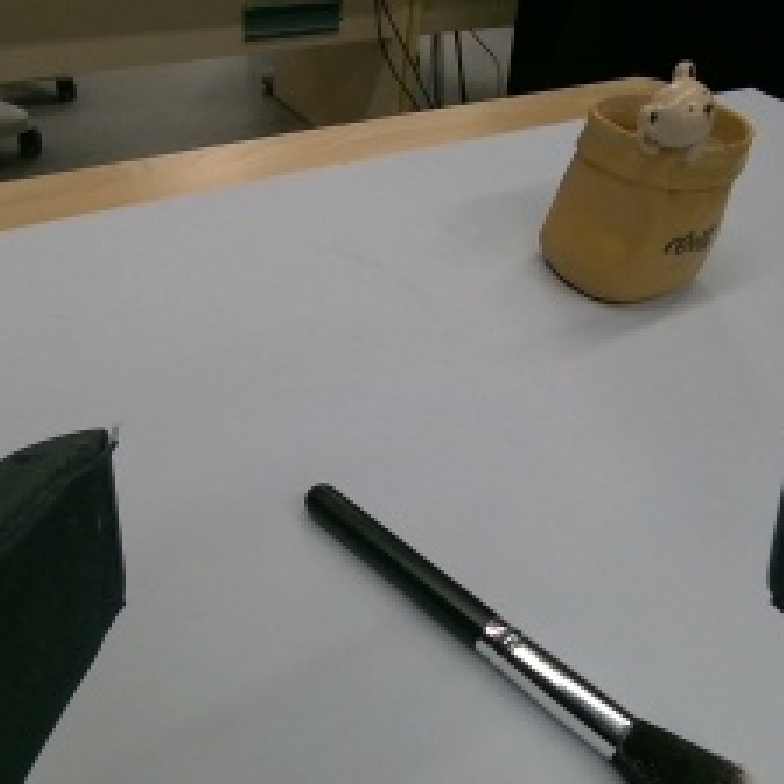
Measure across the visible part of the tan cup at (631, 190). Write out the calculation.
Real size ≈ 7.3 cm
Opposite edges: (568, 165), (717, 226)
Apparent size = √((717 - 568)² + (226 - 165)²) = 161 px
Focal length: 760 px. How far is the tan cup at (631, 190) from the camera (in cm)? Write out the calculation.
Distance from the camera = focal length × real size / apparent size = 760 × 7.3 / 161 = 34.5 cm
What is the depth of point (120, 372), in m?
0.299
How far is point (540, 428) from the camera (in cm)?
29.5
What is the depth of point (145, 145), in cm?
183.0
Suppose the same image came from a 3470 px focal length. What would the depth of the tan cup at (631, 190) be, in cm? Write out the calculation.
Distance from the camera = focal length × real size / apparent size = 3470 × 7.3 / 161 = 157.3 cm
